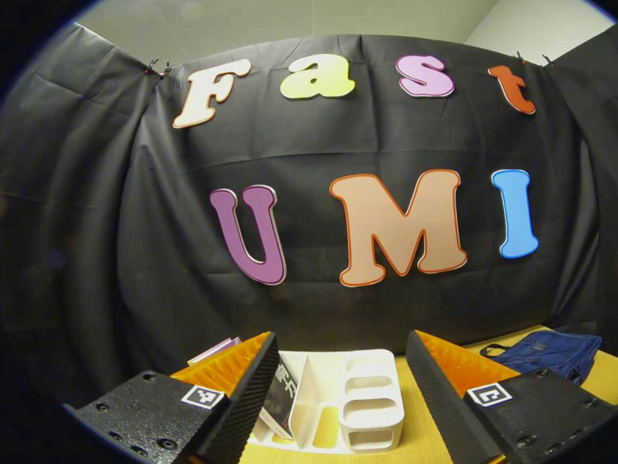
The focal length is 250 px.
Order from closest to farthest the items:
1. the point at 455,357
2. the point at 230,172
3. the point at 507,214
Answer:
the point at 455,357, the point at 507,214, the point at 230,172

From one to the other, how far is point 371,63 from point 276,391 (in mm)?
1046

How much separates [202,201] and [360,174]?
0.50 m

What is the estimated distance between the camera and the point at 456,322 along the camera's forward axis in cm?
59.1

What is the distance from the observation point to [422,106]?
0.57m

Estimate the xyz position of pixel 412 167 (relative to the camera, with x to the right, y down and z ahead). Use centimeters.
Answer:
(25.8, -18.5, 57.4)

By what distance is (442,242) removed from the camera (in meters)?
0.56

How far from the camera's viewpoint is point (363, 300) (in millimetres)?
623

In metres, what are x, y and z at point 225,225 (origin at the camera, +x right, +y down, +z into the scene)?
(-0.252, -0.020, 0.720)

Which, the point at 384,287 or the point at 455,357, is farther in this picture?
the point at 384,287

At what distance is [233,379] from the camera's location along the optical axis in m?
0.09

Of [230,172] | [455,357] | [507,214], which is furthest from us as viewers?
[230,172]

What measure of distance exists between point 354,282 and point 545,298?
2.307 ft

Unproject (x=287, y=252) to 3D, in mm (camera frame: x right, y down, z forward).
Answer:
(-57, 62, 667)

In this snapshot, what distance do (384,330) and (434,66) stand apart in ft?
3.20

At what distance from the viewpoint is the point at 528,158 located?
509 mm

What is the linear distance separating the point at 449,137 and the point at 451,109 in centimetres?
11.3

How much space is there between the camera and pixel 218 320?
0.76 metres

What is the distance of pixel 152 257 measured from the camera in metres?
0.74

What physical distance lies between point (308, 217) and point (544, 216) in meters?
0.74

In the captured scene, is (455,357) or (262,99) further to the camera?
(262,99)

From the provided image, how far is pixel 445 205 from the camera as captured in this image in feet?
1.82
